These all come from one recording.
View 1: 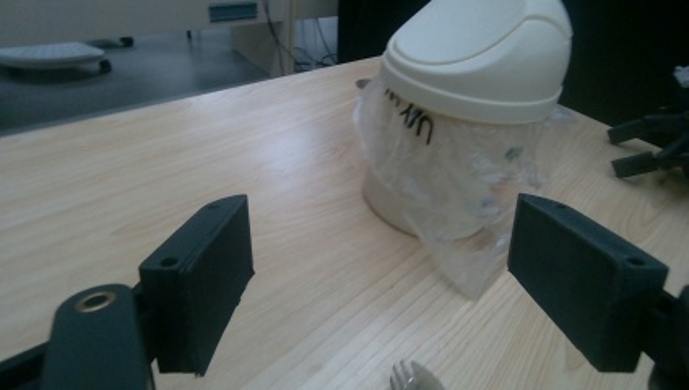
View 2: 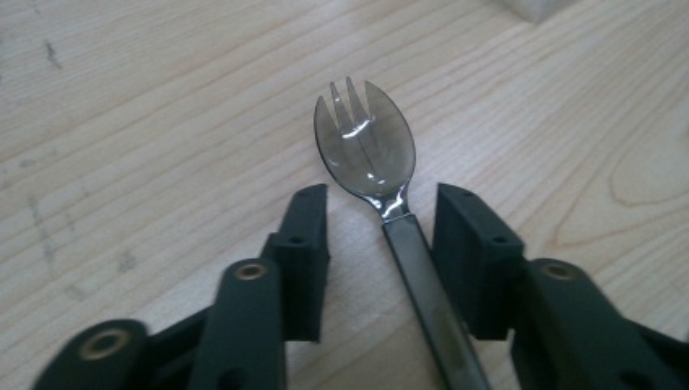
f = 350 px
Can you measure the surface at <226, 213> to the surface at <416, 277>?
7 centimetres
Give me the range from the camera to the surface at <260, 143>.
13 centimetres
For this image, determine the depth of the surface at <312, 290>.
7 centimetres
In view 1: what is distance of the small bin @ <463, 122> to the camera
23 centimetres
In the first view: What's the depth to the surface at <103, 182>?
32 centimetres
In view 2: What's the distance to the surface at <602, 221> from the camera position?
12 centimetres
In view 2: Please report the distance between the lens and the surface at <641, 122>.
13 centimetres
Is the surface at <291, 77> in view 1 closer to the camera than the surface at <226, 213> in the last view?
No
